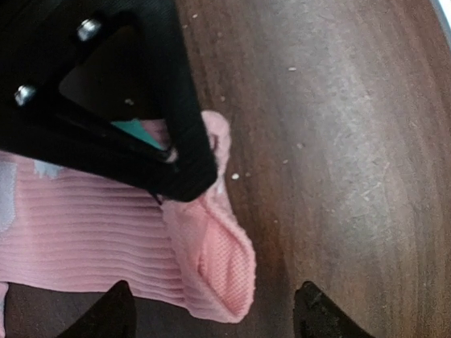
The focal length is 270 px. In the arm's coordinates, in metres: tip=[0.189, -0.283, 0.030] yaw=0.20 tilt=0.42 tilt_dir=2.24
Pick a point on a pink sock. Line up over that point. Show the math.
Pink sock: at (58, 228)
Going straight down, the gripper lands at: (218, 287)
Offset right in the picture ≈ -0.082 m
Offset up in the picture ≈ 0.016 m
Picture right, in the arm's axes = (cos(yaw), sin(yaw)) = (cos(0.20), sin(0.20)) = (0.980, 0.199)
Picture up, in the arm's axes = (-sin(yaw), cos(yaw)) = (-0.199, 0.980)
Move = offset right × picture right + offset up × picture up = -0.082 × (0.980, 0.199) + 0.016 × (-0.199, 0.980) = (-0.084, -0.001) m
Target = tip + move = (0.189, -0.283) + (-0.084, -0.001) = (0.105, -0.284) m
Length of the move = √((-0.084)² + (-0.001)²) = 0.084 m
Lined up already (within 0.02 m)? 0.084 ≥ 0.02, so no
